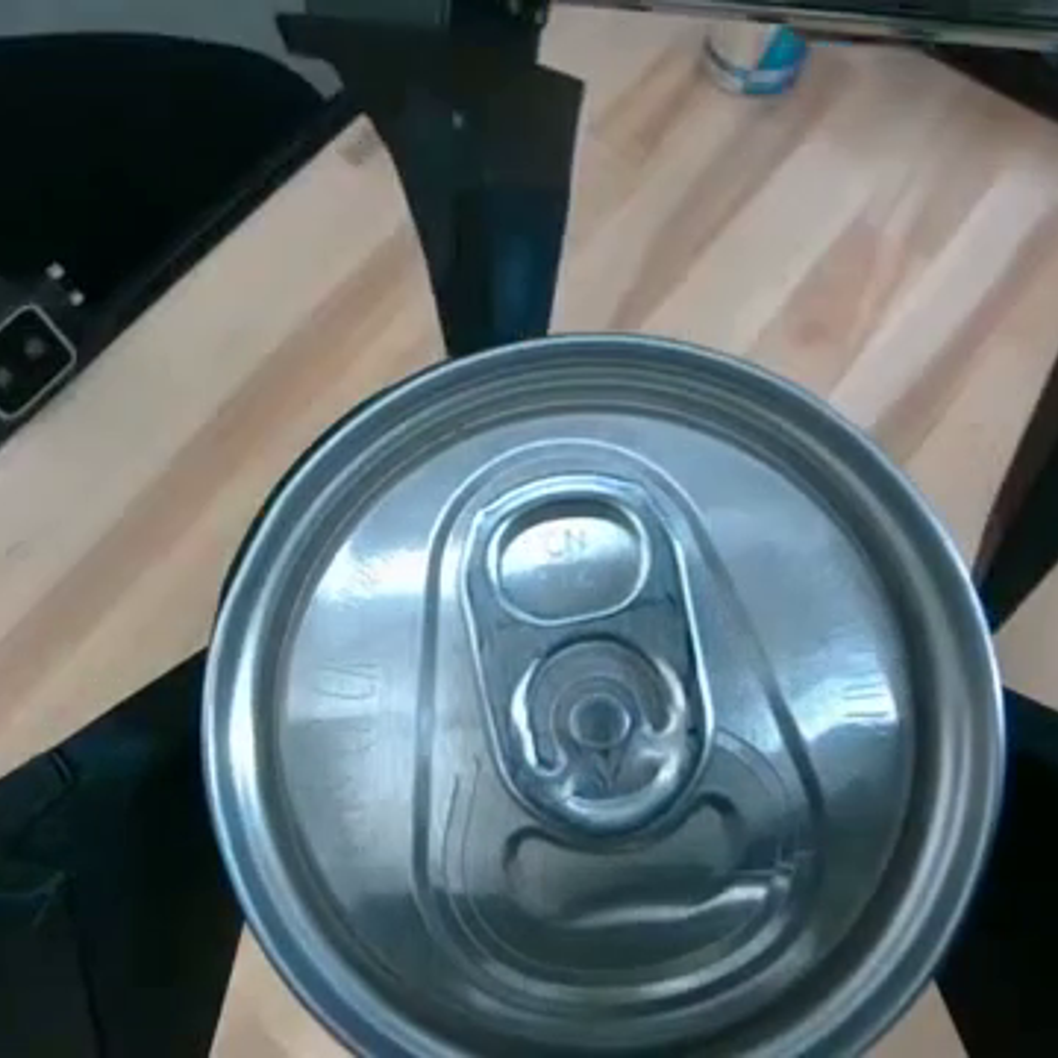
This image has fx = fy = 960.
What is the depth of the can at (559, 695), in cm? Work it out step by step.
True size ~ 6.0 cm
Edge pixels: (207, 695), (997, 695)
Apparent size = 997 - 207 = 790 px
Distance = focal length * true size / apparent size = 960 * 6.0 / 790 = 7.3 cm
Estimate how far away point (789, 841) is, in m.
0.072
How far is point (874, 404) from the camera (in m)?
0.433
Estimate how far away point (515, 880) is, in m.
0.072
